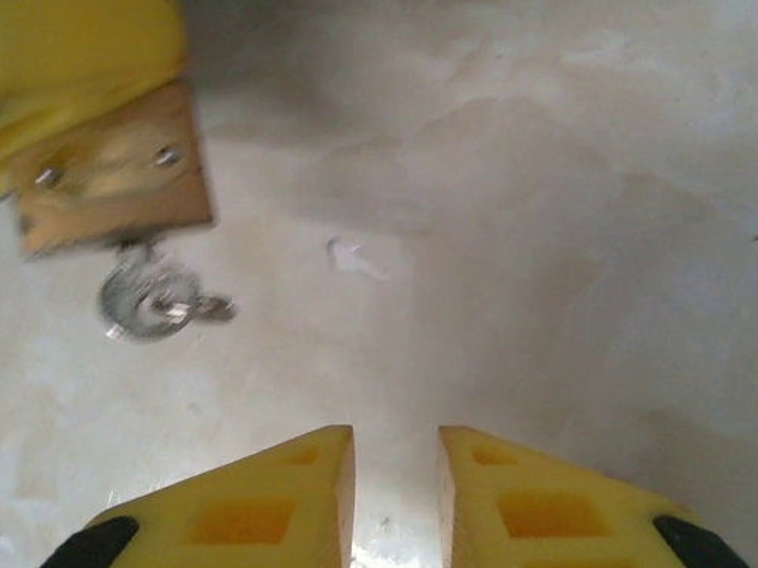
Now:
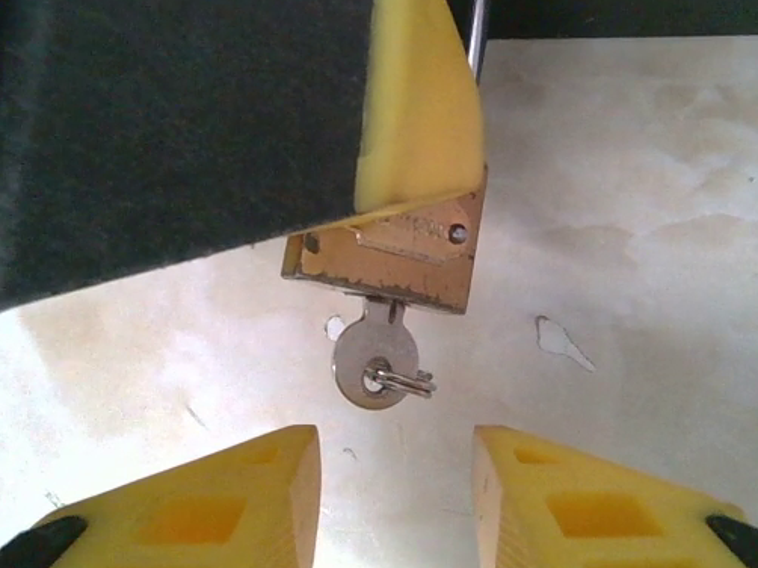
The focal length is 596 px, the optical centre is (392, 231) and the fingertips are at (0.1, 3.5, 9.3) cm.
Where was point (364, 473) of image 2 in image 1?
[210, 421]
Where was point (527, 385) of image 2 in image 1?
[331, 308]
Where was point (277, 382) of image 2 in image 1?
[120, 359]
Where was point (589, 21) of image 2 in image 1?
out of view
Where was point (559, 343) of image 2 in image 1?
[351, 261]
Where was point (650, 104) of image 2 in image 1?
[395, 7]
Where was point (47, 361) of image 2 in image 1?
out of view
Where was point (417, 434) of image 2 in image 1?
[246, 376]
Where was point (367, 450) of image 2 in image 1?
[210, 401]
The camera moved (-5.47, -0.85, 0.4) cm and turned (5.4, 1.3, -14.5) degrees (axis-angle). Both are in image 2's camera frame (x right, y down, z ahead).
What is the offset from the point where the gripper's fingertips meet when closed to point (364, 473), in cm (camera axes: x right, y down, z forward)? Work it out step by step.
Match in image 1: (210, 421)
Lens distortion: small
Without the rotation = (210, 421) rotated by (-5.4, -1.3, 14.5) degrees = (138, 430)
Parallax in x = 138 - 364 = -226 px
Pixels from centre = 138 - 392 = -254 px
Depth = (focal length * move right - pixels from centre * move ahead) / parallax = (596 * (-5.47) - (-254) * 0.4) / (-226) = (-3260.12 - (-101.6)) / (-226) = -3158.52 / (-226) = 14.0 cm
Right of the camera = (x - centre x) * depth / focal length = (364 - 392) * 14.0 / 596 = -0.7 cm
Down from the camera = (y - centre y) * depth / focal length = (473 - 231) * 14.0 / 596 = 5.7 cm
From the fingertips = (right, down, depth) - fingertips = (-0.7, 5.7, 14.0) - (0.1, 3.5, 9.3) = (-0.8, 2.2, 4.7) cm
If I closed now, would that point be between the fingertips? no
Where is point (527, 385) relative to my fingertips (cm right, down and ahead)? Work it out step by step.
Match in image 1: (331, 308)
Lens distortion: small
Without the rotation = (331, 308) rotated by (-5.4, -1.3, 14.5) degrees = (292, 346)
Parallax in x = 292 - 527 = -235 px
Pixels from centre = 292 - 392 = -100 px
Depth = (focal length * move right - pixels from centre * move ahead) / parallax = (596 * (-5.47) - (-100) * 0.4) / (-235) = (-3260.12 - (-40)) / (-235) = -3220.12 / (-235) = 13.7 cm
Right of the camera = (x - centre x) * depth / focal length = (527 - 392) * 13.7 / 596 = 3.1 cm
Down from the camera = (y - centre y) * depth / focal length = (385 - 231) * 13.7 / 596 = 3.5 cm
From the fingertips = (right, down, depth) - fingertips = (3.1, 3.5, 13.7) - (0.1, 3.5, 9.3) = (3.0, 0.0, 4.4) cm
If I closed now, would that point be between the fingertips? no
